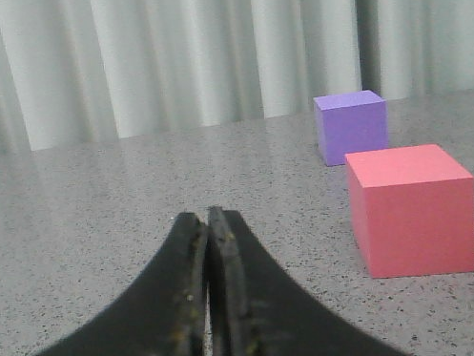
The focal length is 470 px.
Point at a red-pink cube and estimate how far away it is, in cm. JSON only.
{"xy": [411, 193], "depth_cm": 27.0}
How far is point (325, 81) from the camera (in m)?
0.71
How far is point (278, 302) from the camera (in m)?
0.08
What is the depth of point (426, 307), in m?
0.26
